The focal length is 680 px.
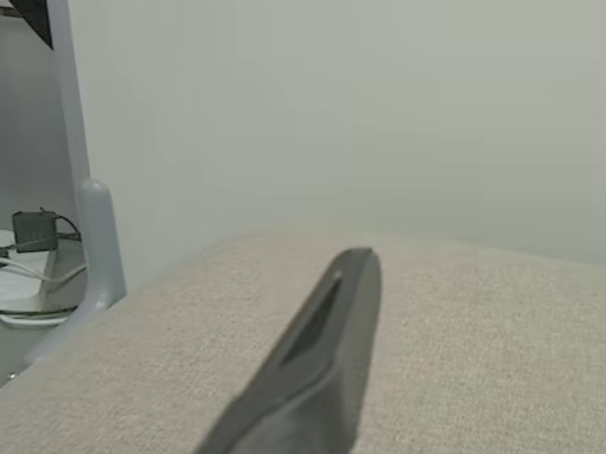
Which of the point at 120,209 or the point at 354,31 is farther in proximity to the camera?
the point at 120,209

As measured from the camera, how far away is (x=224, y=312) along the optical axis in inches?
17.68

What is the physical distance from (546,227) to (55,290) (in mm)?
851

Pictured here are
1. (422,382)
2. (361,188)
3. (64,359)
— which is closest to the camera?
(422,382)

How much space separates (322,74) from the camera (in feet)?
2.64

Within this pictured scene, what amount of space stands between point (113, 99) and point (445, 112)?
40.7cm

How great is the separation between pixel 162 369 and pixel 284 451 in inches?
13.24

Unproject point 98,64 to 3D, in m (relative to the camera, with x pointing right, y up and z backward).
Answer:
(-0.230, 0.192, -0.914)

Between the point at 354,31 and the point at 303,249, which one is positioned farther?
the point at 354,31

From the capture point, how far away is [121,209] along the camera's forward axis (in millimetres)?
999

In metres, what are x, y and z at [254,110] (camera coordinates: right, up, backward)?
(-0.052, 0.136, -0.856)

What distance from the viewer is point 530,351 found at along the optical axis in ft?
1.22

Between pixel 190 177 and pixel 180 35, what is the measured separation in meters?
0.17

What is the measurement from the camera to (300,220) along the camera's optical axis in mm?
885

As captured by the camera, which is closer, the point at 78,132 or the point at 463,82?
the point at 463,82

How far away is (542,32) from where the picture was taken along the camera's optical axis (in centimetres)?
68.4

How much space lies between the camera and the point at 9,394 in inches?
15.93

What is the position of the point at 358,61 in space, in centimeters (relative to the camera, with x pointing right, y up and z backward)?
(6.1, 18.5, -78.1)

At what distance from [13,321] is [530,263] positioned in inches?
36.89

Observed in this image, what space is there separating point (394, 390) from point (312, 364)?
0.923 feet

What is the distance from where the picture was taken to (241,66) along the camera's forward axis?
840mm

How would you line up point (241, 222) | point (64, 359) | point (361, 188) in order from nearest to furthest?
point (64, 359), point (361, 188), point (241, 222)

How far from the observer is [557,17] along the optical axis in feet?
2.20
